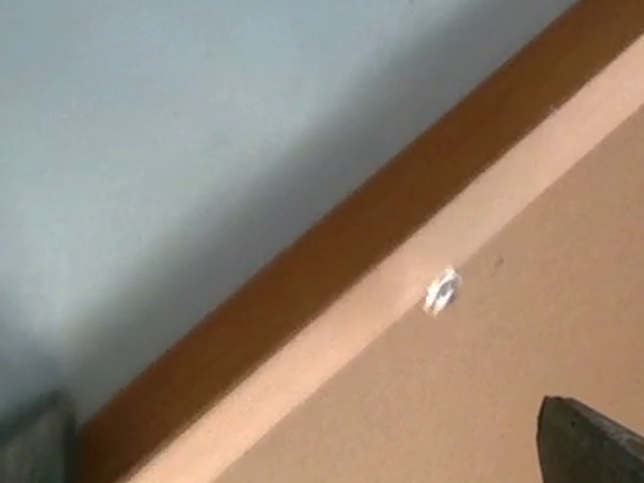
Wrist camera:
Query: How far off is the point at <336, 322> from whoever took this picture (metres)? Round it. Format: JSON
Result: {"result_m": 0.15}
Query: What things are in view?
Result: A small shiny silvery object, a brown strip with a lighter band beside it, a tan surface, a pale blue-grey area, and dark gripper tips at the lower corners.
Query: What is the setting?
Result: A plain, smooth tan surface with a brown edge, next to a pale blue-grey area.
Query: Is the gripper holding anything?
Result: No, nothing between its tips
